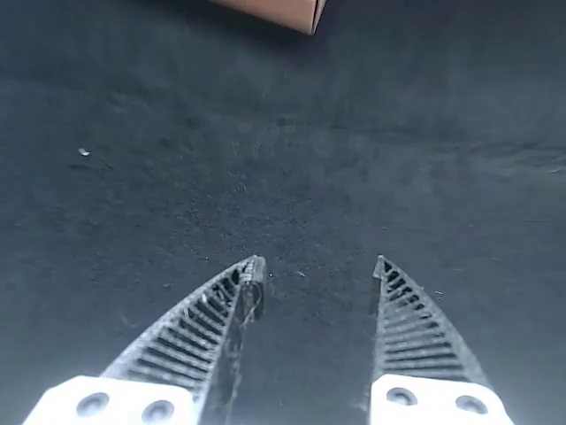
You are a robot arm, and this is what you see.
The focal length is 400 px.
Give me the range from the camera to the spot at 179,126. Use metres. 0.28 metres
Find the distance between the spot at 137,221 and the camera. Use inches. 11 inches
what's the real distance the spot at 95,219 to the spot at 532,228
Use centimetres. 29 centimetres
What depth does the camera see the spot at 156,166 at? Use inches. 11 inches
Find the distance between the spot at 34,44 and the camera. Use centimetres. 30 centimetres
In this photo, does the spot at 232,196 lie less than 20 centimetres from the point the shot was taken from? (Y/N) N
